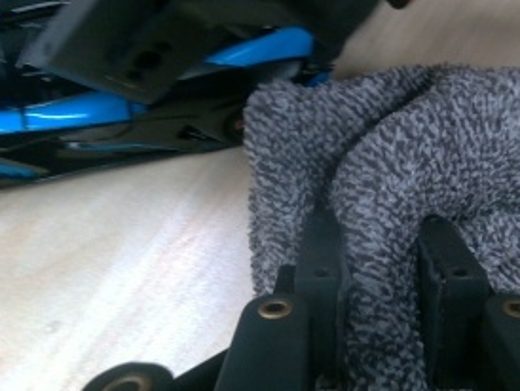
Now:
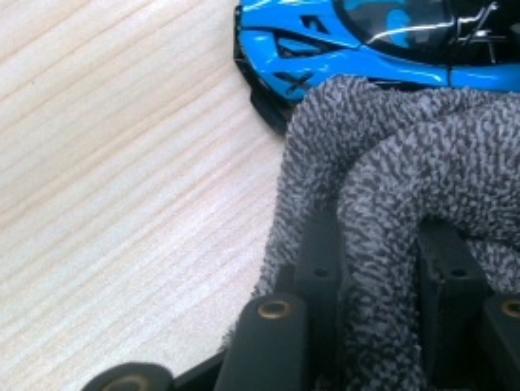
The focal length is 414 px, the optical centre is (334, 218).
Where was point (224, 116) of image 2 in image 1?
out of view
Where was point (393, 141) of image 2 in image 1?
moved
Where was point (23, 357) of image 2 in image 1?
out of view
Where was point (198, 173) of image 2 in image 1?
out of view
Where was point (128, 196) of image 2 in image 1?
out of view
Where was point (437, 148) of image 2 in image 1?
moved
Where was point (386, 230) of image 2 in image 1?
moved
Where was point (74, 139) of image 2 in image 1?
out of view
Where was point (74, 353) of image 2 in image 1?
out of view
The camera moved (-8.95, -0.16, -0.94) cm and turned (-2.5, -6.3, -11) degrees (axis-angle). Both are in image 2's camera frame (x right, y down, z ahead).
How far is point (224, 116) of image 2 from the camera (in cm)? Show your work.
In image 1: out of view, so can't triangulate
Depth by eye ≈ 13.6 cm
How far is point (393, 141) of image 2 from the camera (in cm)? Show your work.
In image 1: it moved, so can't triangulate
Depth by eye ≈ 8.1 cm
